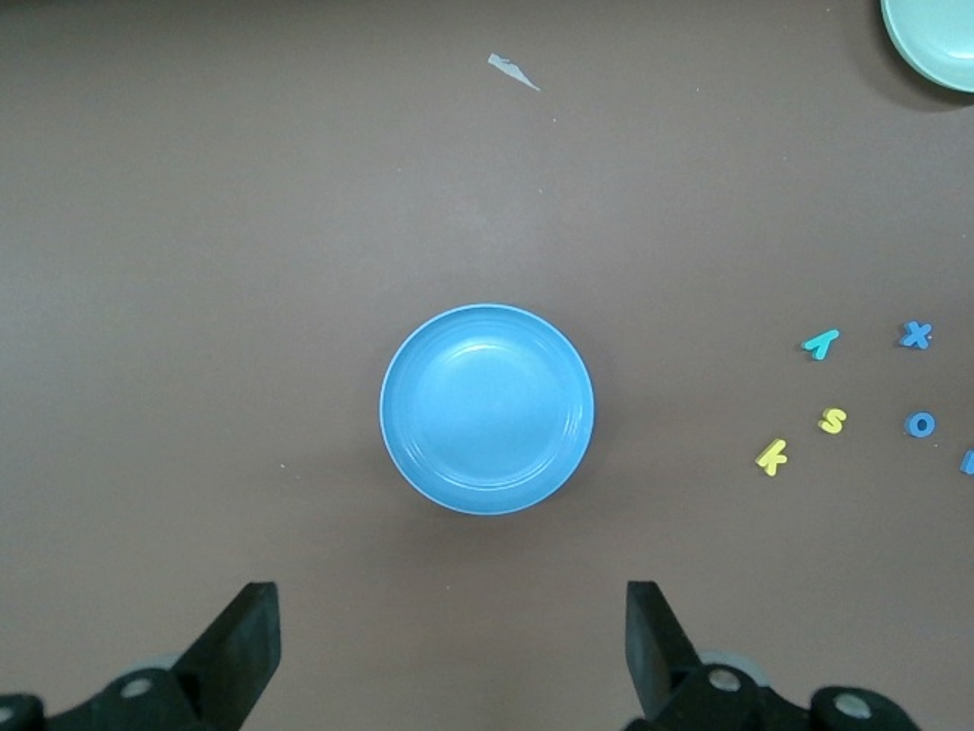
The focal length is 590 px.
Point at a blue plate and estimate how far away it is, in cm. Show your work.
Location: (489, 402)
Opposite edges: (412, 484), (560, 335)
Apparent span = √((560 - 412)² + (484 - 335)²) = 210 px
True span ≈ 19.6 cm
Distance = focal length × true span / apparent span = 590 × 19.6 / 210 = 55.1 cm
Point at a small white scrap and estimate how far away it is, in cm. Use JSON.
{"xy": [502, 64], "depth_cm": 53.6}
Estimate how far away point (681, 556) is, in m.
0.586
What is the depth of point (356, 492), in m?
0.575
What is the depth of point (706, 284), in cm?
55.9
